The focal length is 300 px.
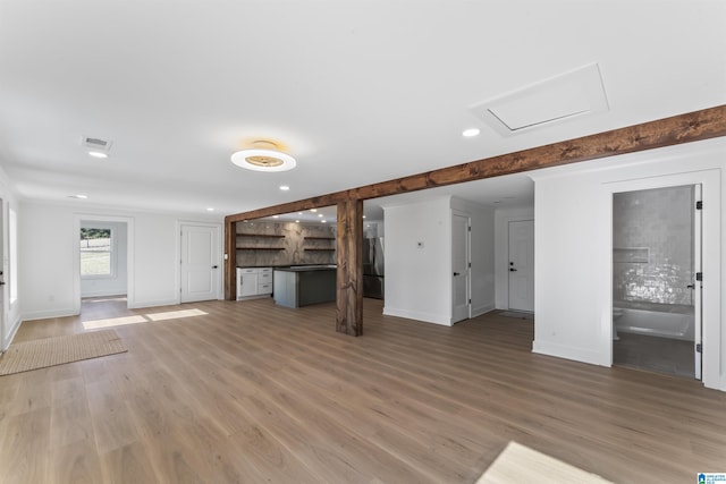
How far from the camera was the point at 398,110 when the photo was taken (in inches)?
86.2

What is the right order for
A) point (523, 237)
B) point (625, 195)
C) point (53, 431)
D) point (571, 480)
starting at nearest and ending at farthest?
1. point (571, 480)
2. point (53, 431)
3. point (625, 195)
4. point (523, 237)

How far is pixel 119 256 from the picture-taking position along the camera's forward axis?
924 centimetres

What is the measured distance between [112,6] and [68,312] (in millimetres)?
7643

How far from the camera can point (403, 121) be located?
2.38 m

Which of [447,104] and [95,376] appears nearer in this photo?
[447,104]

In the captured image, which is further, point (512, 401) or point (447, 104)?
point (512, 401)

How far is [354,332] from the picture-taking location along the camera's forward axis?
473cm

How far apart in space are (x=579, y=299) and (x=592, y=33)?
10.7 ft

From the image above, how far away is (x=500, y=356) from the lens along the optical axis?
12.6 ft

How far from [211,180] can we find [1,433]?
3.13m

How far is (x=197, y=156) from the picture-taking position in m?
3.23

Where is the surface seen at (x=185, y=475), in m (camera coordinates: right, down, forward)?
(-1.04, 1.37, 1.77)

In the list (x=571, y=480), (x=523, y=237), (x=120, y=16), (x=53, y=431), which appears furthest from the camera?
(x=523, y=237)

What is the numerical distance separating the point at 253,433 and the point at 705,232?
178 inches

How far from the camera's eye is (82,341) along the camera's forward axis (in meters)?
4.45

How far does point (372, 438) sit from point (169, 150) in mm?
3168

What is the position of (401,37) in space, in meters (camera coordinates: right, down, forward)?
(0.18, -0.97, 1.44)

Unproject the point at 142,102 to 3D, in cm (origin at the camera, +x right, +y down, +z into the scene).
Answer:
(-149, -94, 204)

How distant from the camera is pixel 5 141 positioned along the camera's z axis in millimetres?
2729

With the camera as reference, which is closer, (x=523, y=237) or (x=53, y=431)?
(x=53, y=431)

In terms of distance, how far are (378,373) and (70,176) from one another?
4735 millimetres

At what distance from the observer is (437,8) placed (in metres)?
1.27
